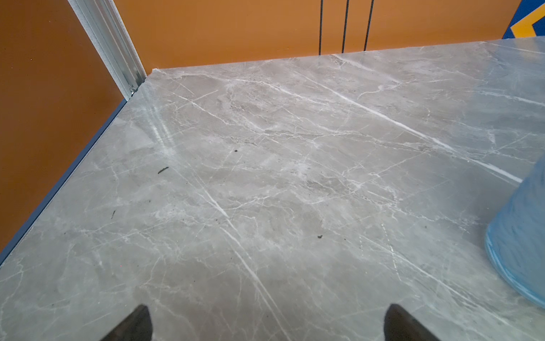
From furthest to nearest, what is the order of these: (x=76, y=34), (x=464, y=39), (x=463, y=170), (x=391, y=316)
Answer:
(x=464, y=39), (x=76, y=34), (x=463, y=170), (x=391, y=316)

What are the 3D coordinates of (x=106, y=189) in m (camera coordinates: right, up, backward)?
(-0.169, -0.019, -0.242)

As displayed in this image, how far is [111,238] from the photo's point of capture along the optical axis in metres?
0.202

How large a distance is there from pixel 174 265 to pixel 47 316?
91 mm

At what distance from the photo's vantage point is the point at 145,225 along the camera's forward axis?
0.682 feet

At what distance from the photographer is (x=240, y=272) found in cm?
17.2

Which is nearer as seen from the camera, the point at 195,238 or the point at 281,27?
the point at 195,238

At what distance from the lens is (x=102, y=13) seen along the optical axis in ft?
1.228

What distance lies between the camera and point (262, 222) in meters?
0.198

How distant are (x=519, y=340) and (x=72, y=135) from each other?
0.487 m

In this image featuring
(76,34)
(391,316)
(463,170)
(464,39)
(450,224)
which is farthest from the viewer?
(464,39)

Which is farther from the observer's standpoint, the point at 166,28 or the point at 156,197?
the point at 166,28

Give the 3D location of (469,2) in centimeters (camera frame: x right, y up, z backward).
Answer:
(28.3, 22.4, -36.1)

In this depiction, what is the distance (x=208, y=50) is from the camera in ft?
1.395

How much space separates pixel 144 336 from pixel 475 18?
1.723 feet

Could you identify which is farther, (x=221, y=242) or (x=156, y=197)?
(x=156, y=197)

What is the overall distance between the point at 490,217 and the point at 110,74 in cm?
53.4

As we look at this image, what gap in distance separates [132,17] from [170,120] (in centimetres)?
21.3

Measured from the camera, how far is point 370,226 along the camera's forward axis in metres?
0.185

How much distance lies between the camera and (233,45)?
0.417m

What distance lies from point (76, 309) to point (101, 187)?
4.56 inches

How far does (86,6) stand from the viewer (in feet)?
1.179

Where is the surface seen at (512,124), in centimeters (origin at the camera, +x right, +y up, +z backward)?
(23.5, 4.1, -24.2)
